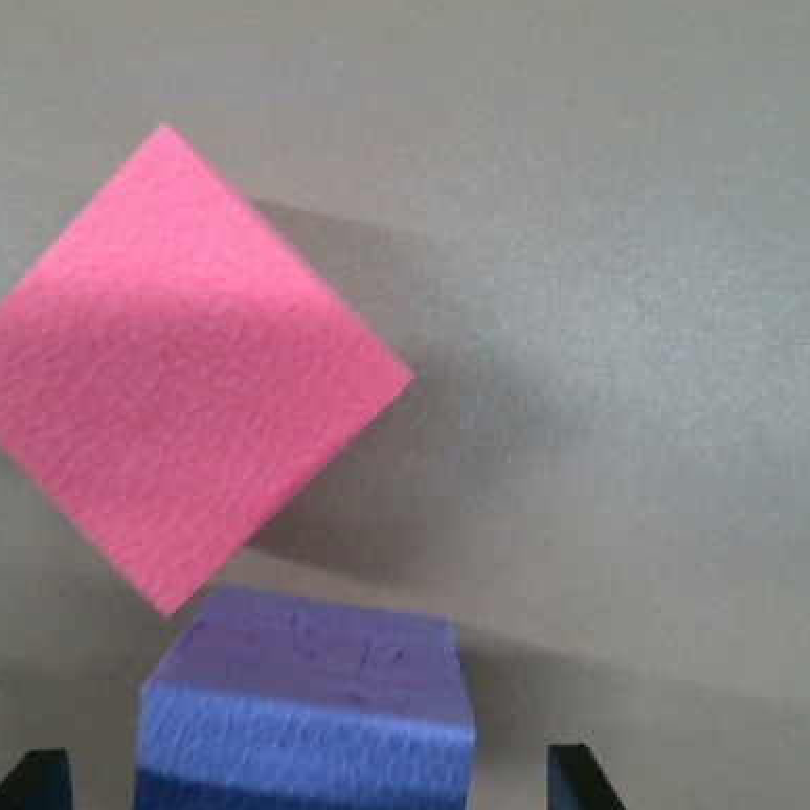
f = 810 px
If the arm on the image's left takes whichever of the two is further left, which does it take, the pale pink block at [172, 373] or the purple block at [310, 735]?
the pale pink block
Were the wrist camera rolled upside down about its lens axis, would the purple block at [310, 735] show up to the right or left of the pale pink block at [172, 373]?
left
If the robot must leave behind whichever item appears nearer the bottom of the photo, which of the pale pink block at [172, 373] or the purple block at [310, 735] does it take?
the pale pink block
